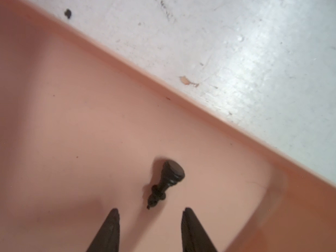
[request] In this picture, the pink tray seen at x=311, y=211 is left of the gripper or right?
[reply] right
